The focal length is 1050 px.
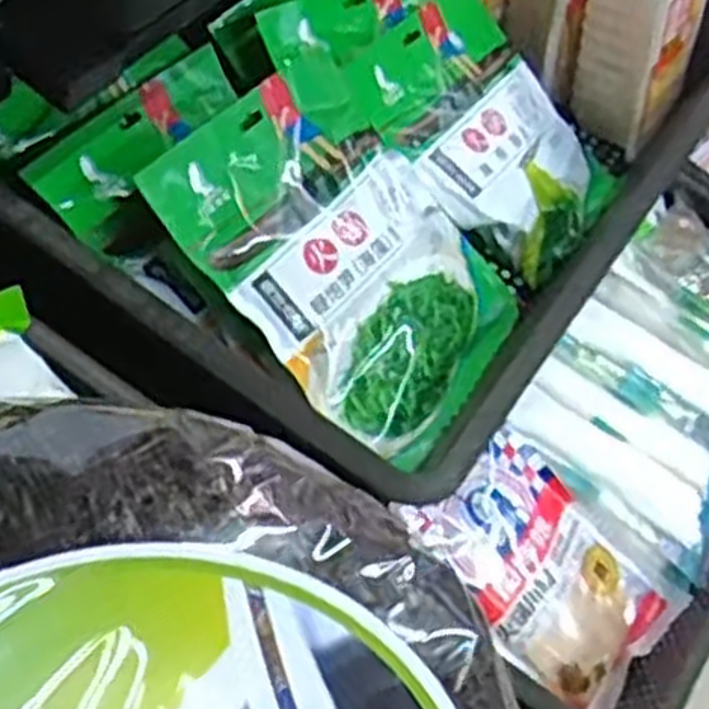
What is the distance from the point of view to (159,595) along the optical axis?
181mm

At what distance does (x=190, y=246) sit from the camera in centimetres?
58.8

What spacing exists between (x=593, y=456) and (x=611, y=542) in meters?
0.076

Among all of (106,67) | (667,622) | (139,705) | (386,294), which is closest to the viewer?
(139,705)

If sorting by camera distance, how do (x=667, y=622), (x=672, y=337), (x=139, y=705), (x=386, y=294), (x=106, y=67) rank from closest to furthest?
(x=139, y=705)
(x=106, y=67)
(x=386, y=294)
(x=667, y=622)
(x=672, y=337)

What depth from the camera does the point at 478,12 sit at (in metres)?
0.844

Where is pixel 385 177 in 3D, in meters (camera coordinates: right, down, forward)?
(0.020, -0.113, 0.668)

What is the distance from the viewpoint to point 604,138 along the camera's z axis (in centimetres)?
88.5

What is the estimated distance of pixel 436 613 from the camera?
0.651 ft

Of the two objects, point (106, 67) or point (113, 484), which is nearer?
point (113, 484)

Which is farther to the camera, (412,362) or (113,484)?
(412,362)

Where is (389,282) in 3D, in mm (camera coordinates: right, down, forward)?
(22, -44, 639)

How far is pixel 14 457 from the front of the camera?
184 mm

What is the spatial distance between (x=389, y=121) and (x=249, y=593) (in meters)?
0.618

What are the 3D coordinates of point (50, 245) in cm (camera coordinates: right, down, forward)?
(-17.4, -6.3, 59.9)

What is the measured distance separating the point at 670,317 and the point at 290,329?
20.65 inches

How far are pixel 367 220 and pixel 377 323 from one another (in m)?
0.063

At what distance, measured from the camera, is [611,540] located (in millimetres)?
886

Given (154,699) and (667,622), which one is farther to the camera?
(667,622)

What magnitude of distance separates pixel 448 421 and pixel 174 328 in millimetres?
183

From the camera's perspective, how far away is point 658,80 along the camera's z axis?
833 mm

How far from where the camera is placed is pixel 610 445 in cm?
92.0

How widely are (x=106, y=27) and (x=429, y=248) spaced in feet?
0.813
